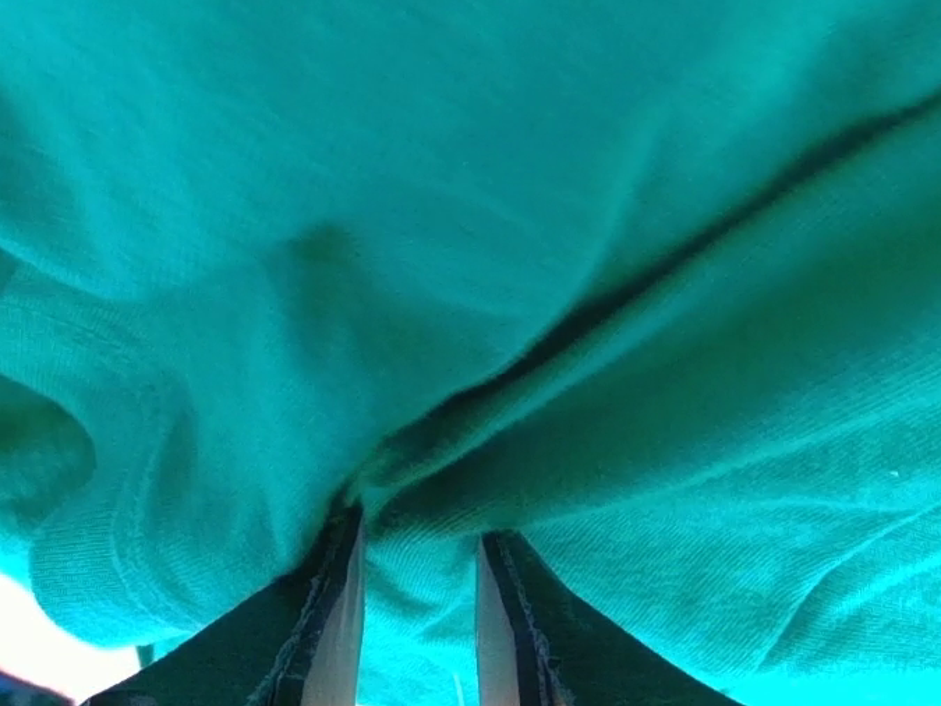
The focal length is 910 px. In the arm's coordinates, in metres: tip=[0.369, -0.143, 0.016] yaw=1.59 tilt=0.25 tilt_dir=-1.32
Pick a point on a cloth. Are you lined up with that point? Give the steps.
Cloth: at (713, 242)
Where the gripper would land: (420, 531)
Offset right in the picture: about 0.029 m
Offset up in the picture: about 0.070 m
Picture right, in the arm's axes = (cos(yaw), sin(yaw)) = (cos(1.59), sin(1.59)) = (-0.019, 1.000)
Picture up, in the arm's axes = (-sin(yaw), cos(yaw)) = (-1.000, -0.019)
Move = offset right * picture right + offset up * picture up = 0.029 * (-0.019, 1.000) + 0.070 * (-1.000, -0.019) = (-0.071, 0.028) m
New position = tip + move = (0.369, -0.143) + (-0.071, 0.028) = (0.298, -0.115) m
Distance to move = sqrt((-0.071)^2 + 0.028^2) = 0.076 m
Lined up (within 0.02 m)? 0.076 >= 0.02, so no
